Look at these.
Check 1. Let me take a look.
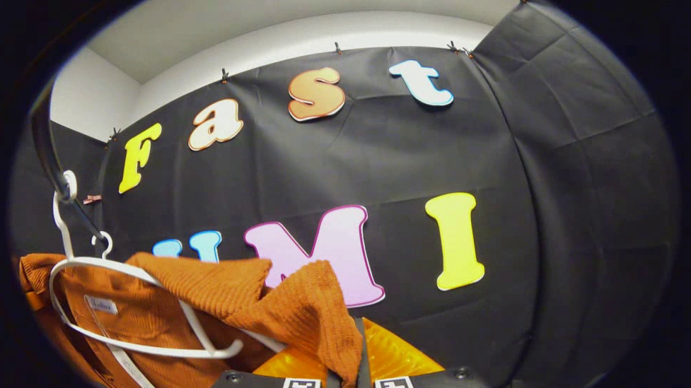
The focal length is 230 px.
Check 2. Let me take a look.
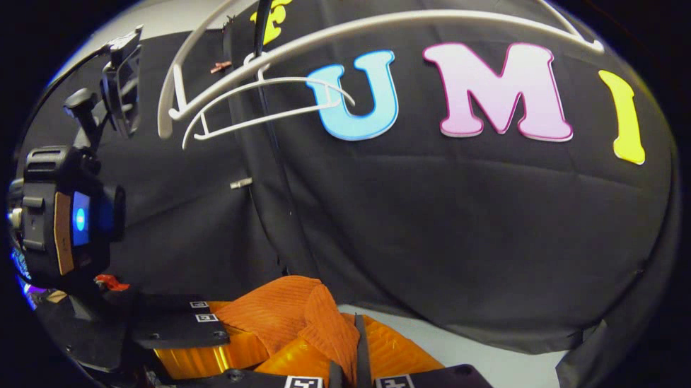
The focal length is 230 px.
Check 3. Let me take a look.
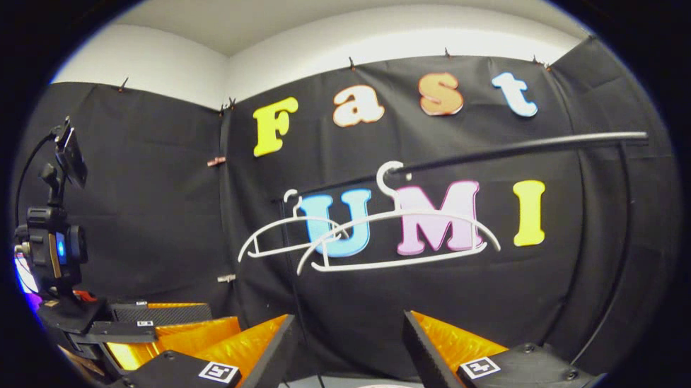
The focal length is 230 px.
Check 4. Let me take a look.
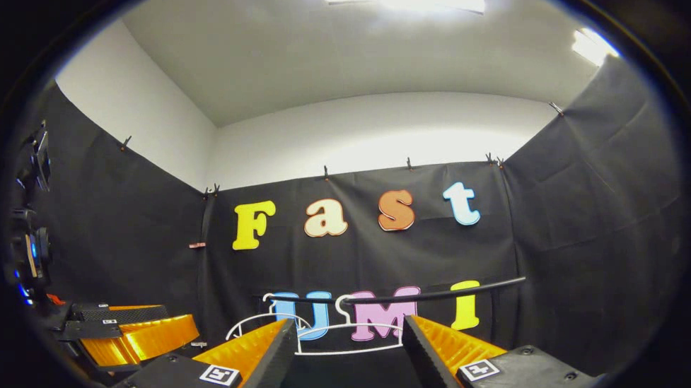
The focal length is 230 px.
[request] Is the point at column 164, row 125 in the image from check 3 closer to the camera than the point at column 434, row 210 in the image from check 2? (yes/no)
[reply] no
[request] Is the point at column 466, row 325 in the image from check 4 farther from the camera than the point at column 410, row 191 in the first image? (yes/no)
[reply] yes
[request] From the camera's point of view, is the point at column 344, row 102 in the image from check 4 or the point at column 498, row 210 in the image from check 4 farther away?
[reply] the point at column 344, row 102 in the image from check 4
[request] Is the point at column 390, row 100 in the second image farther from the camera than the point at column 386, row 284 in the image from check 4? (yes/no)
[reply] no
